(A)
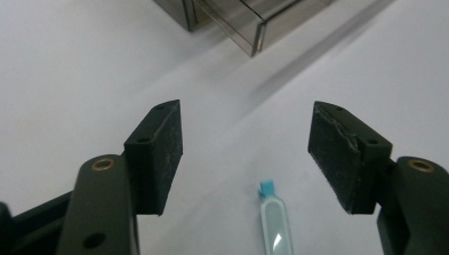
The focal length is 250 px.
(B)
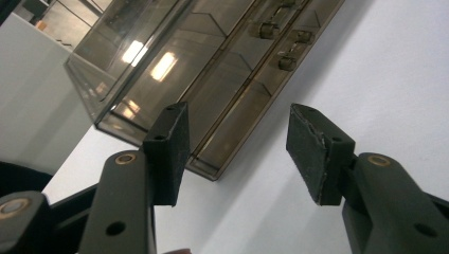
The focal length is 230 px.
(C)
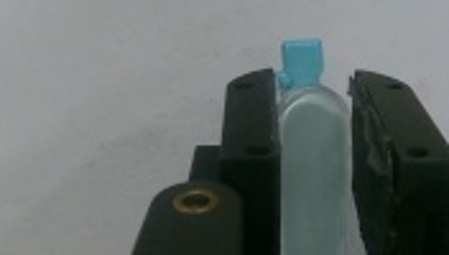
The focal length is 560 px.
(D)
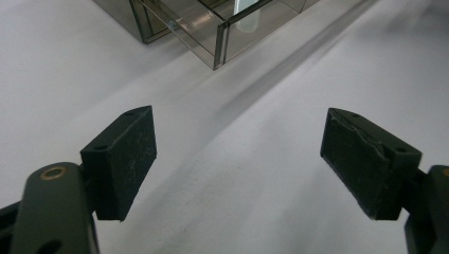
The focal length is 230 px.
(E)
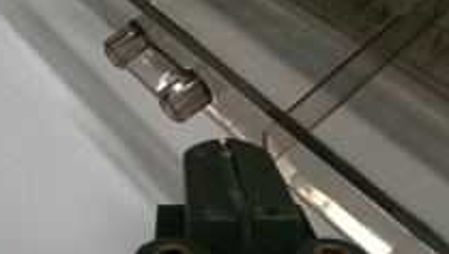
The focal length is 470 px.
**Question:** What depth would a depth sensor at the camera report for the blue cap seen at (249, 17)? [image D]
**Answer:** The camera is 0.111 meters from the blue cap seen at (249, 17).

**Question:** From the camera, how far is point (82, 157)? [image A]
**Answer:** The depth is 0.173 meters.

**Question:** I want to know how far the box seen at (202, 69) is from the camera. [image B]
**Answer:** It's about 0.137 meters away.

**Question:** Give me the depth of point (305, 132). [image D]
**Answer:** Close to 0.144 meters.

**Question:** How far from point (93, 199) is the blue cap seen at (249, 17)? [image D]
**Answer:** It's about 0.101 meters.

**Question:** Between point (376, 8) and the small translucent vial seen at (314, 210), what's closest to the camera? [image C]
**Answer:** I'd say the small translucent vial seen at (314, 210).

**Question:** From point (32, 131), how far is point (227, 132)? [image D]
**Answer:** Around 0.119 meters, point to point.

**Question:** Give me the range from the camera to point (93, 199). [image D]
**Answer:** It's roughly 0.072 meters from the lens.

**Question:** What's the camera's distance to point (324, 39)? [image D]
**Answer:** Approximately 0.190 meters.

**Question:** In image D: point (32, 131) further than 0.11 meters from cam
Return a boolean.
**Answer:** True

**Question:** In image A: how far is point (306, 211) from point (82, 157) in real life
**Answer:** That's roughly 0.153 meters.

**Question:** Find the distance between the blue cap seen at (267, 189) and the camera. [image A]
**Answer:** About 0.150 meters from the camera.

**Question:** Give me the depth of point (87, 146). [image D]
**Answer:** 0.070 meters.

